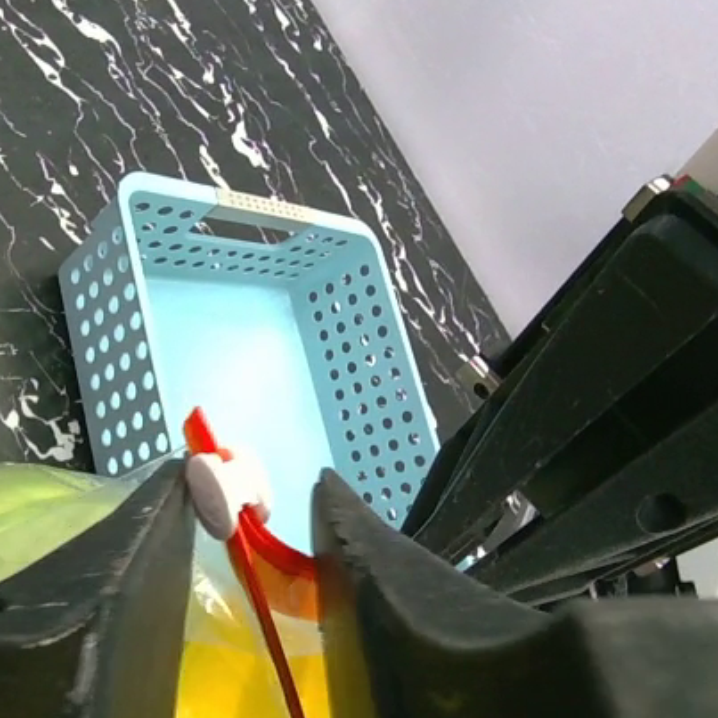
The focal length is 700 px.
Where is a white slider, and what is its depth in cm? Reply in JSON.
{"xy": [225, 487], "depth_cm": 12.2}
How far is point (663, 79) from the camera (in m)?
0.633
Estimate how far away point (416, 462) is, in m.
0.465
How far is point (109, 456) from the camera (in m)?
0.354
